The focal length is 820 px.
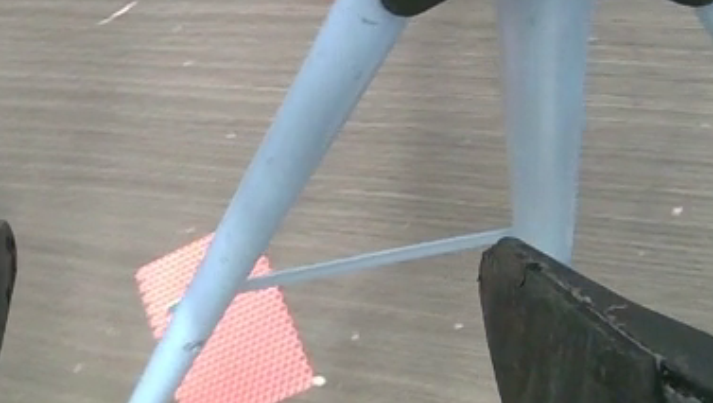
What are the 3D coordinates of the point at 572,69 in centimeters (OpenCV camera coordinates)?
(4.4, -2.8, 17.7)

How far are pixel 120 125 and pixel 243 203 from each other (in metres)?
0.266

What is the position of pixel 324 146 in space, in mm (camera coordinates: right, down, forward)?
(-7, -12, 172)

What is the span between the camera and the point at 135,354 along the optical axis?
384mm

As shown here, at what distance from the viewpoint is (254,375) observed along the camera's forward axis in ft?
1.213

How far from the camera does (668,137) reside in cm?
37.4

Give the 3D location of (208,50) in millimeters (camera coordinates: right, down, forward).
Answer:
(-82, -83, 438)

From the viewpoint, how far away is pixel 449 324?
1.189 feet

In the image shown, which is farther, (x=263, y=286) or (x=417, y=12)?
(x=263, y=286)

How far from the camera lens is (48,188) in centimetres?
42.7

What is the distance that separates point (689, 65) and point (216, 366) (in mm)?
253

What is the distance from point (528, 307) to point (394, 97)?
0.285 m

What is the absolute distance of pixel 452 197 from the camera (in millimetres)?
382

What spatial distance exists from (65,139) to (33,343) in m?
0.113

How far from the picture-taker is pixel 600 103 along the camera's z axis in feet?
1.262

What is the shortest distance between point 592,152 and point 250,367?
0.181 m

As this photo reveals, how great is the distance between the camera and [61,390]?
0.385m

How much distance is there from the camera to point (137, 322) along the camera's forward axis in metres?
0.390

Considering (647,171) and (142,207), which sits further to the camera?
(142,207)

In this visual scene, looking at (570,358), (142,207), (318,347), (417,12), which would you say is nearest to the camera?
(570,358)

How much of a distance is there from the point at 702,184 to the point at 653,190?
0.76 inches

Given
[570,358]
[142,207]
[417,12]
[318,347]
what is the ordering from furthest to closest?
[142,207], [318,347], [417,12], [570,358]

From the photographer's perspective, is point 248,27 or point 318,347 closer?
point 318,347
